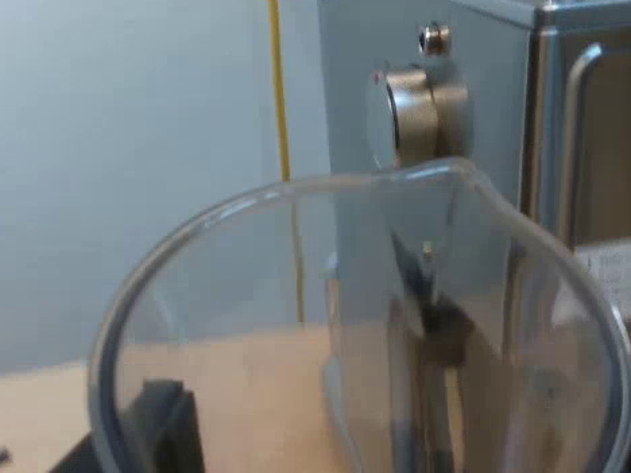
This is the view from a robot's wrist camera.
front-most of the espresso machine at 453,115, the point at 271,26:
The espresso machine at 453,115
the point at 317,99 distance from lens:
110.9 cm
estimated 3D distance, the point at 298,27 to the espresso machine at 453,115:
87.3 cm
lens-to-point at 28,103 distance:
104.8 cm
